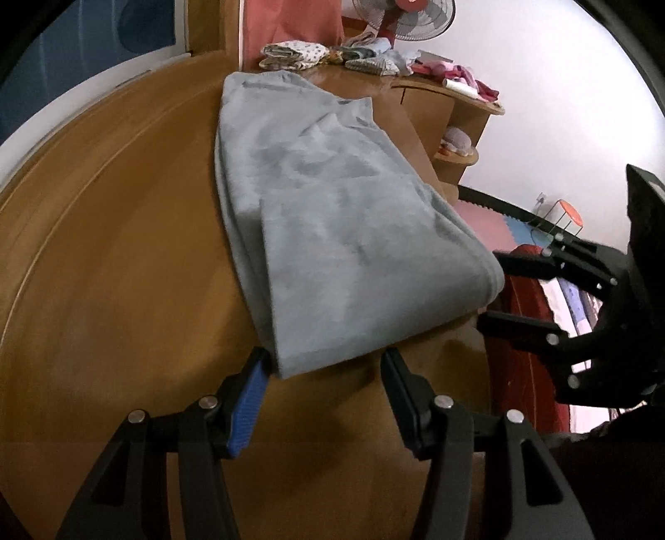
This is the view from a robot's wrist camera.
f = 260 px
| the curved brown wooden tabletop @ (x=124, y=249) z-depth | 151mm |
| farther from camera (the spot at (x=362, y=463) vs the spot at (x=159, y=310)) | The spot at (x=159, y=310) |
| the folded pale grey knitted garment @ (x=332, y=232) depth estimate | 143mm |
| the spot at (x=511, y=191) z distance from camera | 1319mm |
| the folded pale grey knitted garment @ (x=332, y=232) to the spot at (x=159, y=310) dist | 114mm |
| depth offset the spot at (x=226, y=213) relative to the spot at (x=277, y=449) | 71mm |
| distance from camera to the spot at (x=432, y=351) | 135mm |
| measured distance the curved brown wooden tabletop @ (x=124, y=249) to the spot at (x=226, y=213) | 89mm |
